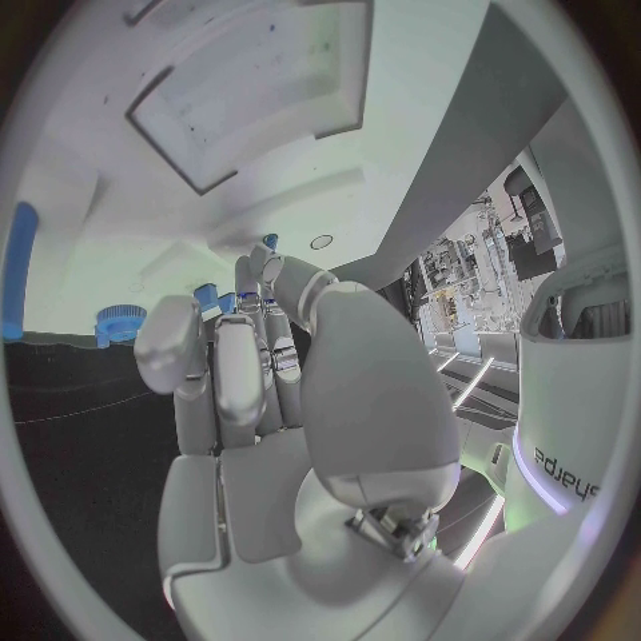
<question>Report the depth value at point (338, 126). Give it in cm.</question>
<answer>5.0 centimetres</answer>
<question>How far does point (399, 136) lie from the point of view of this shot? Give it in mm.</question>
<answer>77 millimetres</answer>
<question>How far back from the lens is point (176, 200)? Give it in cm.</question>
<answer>7.1 centimetres</answer>
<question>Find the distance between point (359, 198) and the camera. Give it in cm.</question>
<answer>12.4 centimetres</answer>
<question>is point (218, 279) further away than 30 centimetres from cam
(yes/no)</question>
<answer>No</answer>
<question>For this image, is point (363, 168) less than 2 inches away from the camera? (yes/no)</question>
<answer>No</answer>
